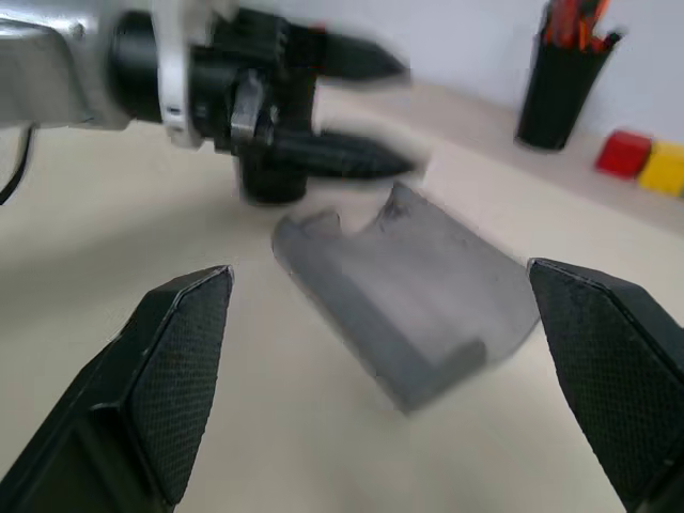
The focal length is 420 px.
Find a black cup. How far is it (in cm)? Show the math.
Pixel: (557, 122)
Opposite edges: (552, 150), (574, 48)
Size in the image = √((574 - 552)² + (150 - 48)²) = 104 px
True size ≈ 10.7 cm
Depth = focal length · true size / size in the image = 420 · 10.7 / 104 = 43.2 cm
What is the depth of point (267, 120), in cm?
20.0
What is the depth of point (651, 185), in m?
0.427
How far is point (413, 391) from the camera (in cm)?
20.0
